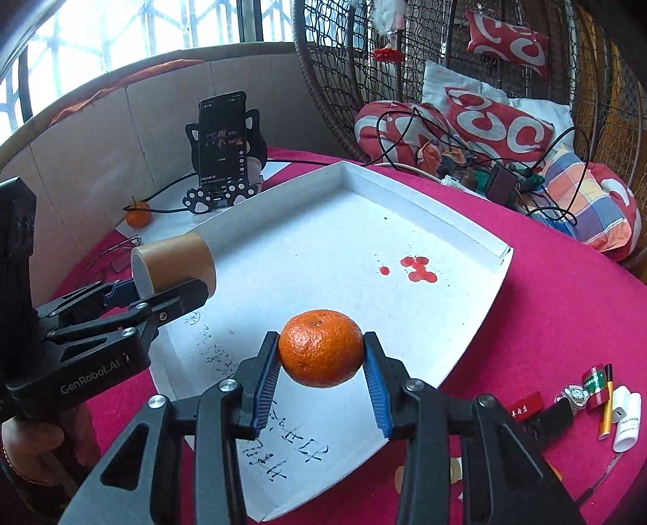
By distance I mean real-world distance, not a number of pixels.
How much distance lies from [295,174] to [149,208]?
0.821ft

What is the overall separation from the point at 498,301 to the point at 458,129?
0.605 metres

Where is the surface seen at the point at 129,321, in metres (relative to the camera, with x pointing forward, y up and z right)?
(0.095, -0.024, -0.096)

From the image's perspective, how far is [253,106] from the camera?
504mm

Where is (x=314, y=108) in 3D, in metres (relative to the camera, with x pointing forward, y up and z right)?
(0.692, 0.538, -0.020)

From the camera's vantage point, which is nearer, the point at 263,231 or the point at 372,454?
the point at 372,454

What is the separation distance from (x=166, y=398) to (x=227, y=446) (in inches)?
1.22

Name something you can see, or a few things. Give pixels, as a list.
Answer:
- red tablecloth (566,315)

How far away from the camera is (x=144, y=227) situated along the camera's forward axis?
12.66 inches

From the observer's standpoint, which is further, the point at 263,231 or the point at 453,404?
the point at 263,231

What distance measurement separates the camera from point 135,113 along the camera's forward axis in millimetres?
279

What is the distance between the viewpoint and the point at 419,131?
39.5 centimetres

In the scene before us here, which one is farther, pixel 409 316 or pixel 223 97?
pixel 223 97

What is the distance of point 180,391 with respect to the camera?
158mm

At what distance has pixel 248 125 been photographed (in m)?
0.308

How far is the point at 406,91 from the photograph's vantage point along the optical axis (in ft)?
2.015

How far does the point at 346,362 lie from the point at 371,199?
26.6cm

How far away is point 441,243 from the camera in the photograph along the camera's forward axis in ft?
0.849
